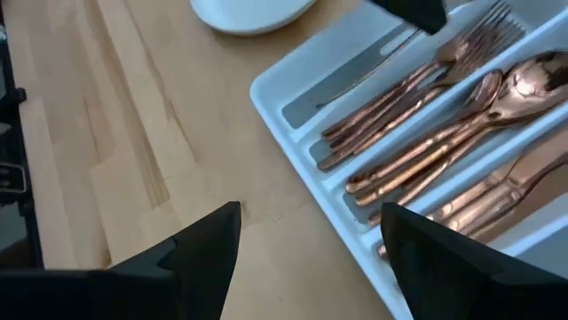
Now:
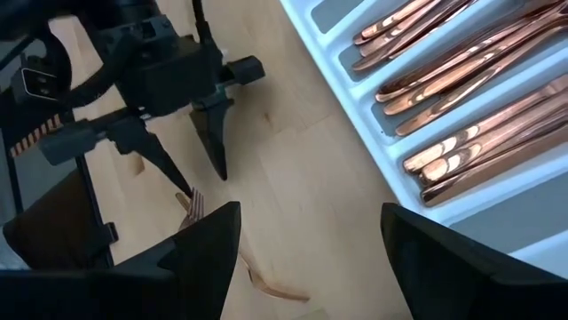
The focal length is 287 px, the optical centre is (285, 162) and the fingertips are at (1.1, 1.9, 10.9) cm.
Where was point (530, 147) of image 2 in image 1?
[487, 231]
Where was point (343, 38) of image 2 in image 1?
[313, 134]
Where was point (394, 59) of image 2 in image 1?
[359, 153]
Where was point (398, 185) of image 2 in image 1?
[374, 273]
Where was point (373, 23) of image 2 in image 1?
[338, 122]
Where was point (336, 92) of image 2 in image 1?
[307, 183]
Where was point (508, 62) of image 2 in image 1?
[452, 159]
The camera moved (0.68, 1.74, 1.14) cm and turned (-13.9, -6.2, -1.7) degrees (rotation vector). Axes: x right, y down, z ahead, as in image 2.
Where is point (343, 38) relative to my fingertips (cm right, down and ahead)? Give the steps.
Same point in image 1: (313, 134)
Lens distortion: small
With the camera's turn undone = (313, 134) rotated by (13.9, 6.2, 1.7) degrees = (349, 61)
Shift in y = 61 - 38 = 23 px
Pixels from centre = 61 - 162 = -101 px
Depth = (focal length * move down - pixels from centre * move ahead) / shift = (287 * 1.74 - (-101) * 1.14) / 23 = (499.38 - (-115.14)) / 23 = 614.52 / 23 = 26.7 cm
Right of the camera = (x - centre x) * depth / focal length = (343 - 285) * 26.7 / 287 = 5.4 cm
Down from the camera = (y - centre y) * depth / focal length = (38 - 162) * 26.7 / 287 = -11.5 cm
From the fingertips = (right, down, depth) - fingertips = (5.4, -11.5, 26.7) - (1.1, 1.9, 10.9) = (4.3, -13.4, 15.8) cm
Between the fingers? no
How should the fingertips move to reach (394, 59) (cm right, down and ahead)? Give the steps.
Same point in image 1: (359, 153)
Lens distortion: small
With the camera's turn undone = (359, 153) rotated by (13.9, 6.2, 1.7) degrees = (398, 83)
Shift in y = 83 - 59 = 24 px
Pixels from centre = 83 - 162 = -79 px
Depth = (focal length * move down - pixels from centre * move ahead) / shift = (287 * 1.74 - (-79) * 1.14) / 24 = (499.38 - (-90.06)) / 24 = 589.44 / 24 = 24.6 cm
Right of the camera = (x - centre x) * depth / focal length = (394 - 285) * 24.6 / 287 = 9.3 cm
Down from the camera = (y - centre y) * depth / focal length = (59 - 162) * 24.6 / 287 = -8.8 cm
From the fingertips = (right, down, depth) - fingertips = (9.3, -8.8, 24.6) - (1.1, 1.9, 10.9) = (8.2, -10.7, 13.7) cm
Between the fingers? no
